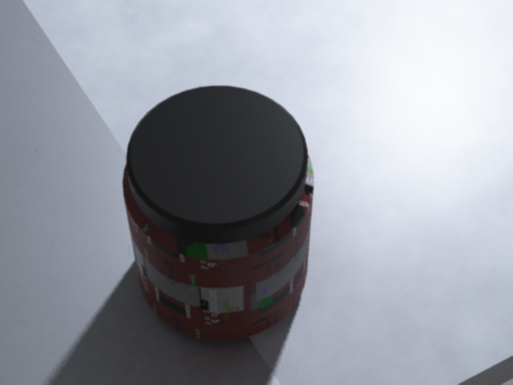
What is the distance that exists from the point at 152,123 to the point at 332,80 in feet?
0.59

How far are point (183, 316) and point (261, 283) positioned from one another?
4.7 cm

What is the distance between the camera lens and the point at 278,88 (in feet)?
2.02

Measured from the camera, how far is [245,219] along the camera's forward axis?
0.44m

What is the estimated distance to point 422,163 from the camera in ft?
1.92

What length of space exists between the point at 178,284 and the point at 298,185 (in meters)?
0.07

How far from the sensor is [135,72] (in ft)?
2.05

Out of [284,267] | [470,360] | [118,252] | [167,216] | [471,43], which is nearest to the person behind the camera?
[167,216]

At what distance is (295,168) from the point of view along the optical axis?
1.498ft

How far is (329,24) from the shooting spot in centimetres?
64.7

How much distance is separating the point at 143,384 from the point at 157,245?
86 mm

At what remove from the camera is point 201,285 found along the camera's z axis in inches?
18.62

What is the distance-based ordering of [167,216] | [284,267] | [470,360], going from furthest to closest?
[470,360]
[284,267]
[167,216]

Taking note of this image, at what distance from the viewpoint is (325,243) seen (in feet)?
1.82

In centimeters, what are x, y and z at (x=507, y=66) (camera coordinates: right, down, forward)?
(15.0, -7.5, 62.7)

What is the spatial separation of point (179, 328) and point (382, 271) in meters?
0.11

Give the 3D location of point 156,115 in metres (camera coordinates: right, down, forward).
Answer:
(-0.045, -0.035, 0.474)

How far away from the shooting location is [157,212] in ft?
1.46

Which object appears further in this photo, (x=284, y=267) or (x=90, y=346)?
(x=90, y=346)

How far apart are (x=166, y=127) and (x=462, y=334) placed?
183 millimetres

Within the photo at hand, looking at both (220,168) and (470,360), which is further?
(470,360)

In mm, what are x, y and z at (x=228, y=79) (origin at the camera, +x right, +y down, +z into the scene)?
(-16, -66, 621)

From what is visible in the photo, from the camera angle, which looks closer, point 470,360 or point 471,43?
point 470,360
